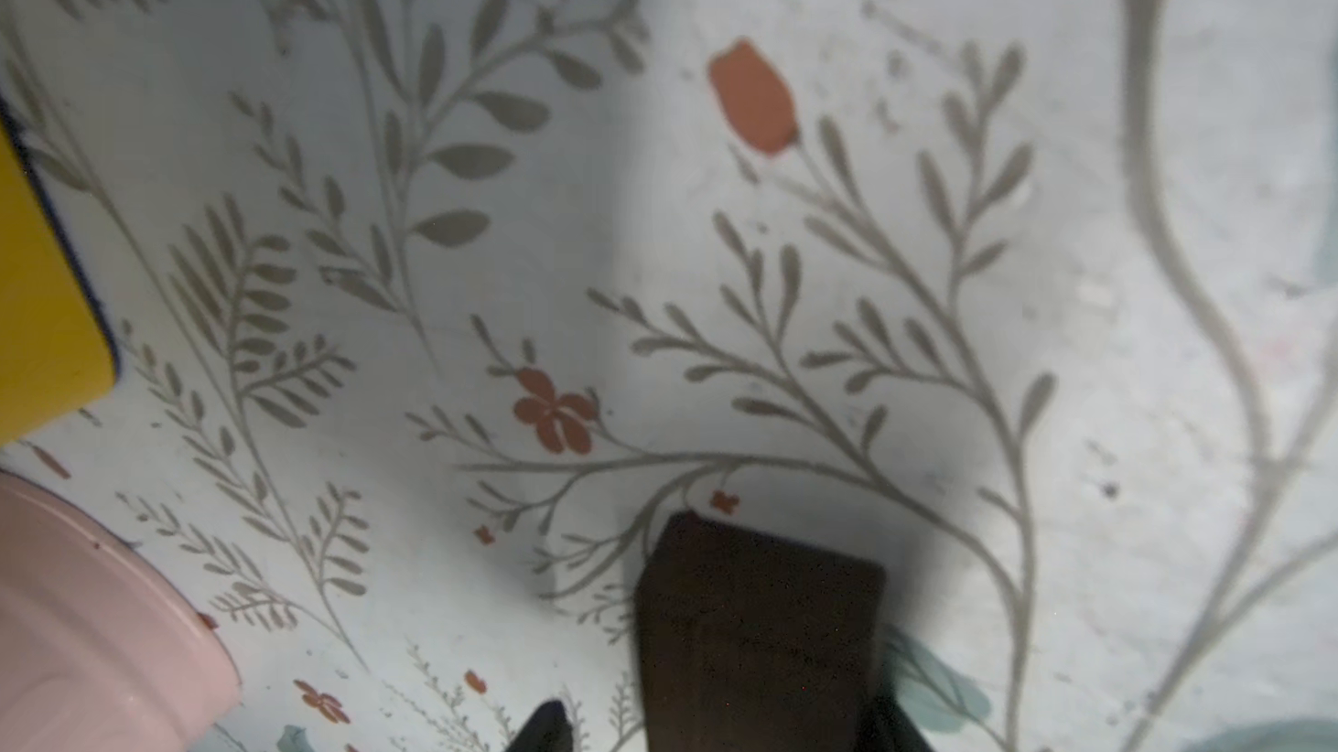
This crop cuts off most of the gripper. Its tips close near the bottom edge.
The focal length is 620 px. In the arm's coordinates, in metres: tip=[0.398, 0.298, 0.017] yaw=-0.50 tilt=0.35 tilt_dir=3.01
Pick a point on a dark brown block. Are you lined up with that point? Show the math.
Dark brown block: at (760, 690)
Where the gripper would land: (737, 721)
Error right in the image ~ 0.005 m
Error up in the image ~ 0.023 m
Image right, in the arm's axes = (cos(yaw), sin(yaw)) = (cos(-0.50), sin(-0.50)) = (0.878, -0.479)
Image up, in the arm's axes = (-sin(yaw), cos(yaw)) = (0.479, 0.878)
Move = error right * image right + error up * image up = 0.005 * (0.878, -0.479) + 0.023 * (0.479, 0.878) = (0.015, 0.018) m
New position = tip + move = (0.398, 0.298) + (0.015, 0.018) = (0.413, 0.316) m
Distance to move = sqrt(0.015**2 + 0.018**2) = 0.023 m
Lined up (within 0.02 m)? 0.023 >= 0.02, so no
